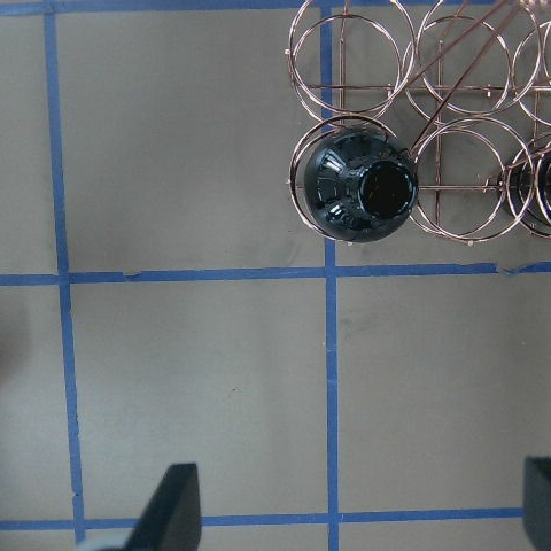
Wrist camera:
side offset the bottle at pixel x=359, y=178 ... Right by 0.6 cm.
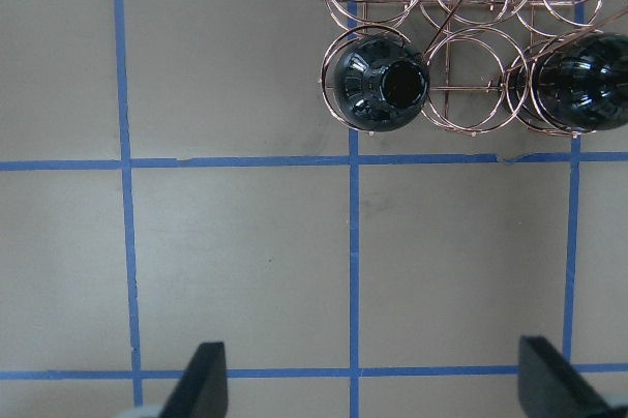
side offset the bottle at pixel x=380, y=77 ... Right by 1.2 cm.
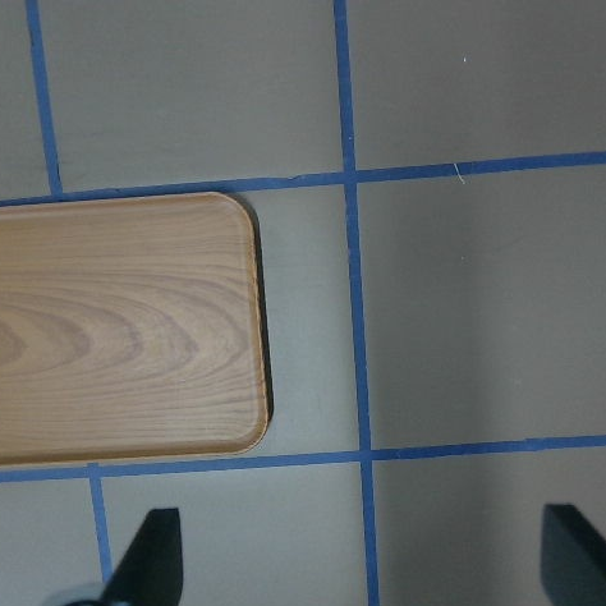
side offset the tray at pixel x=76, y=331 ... Left by 21.1 cm.
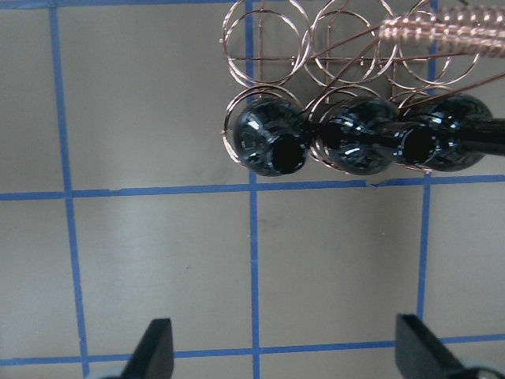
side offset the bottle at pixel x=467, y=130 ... Right by 16.0 cm.
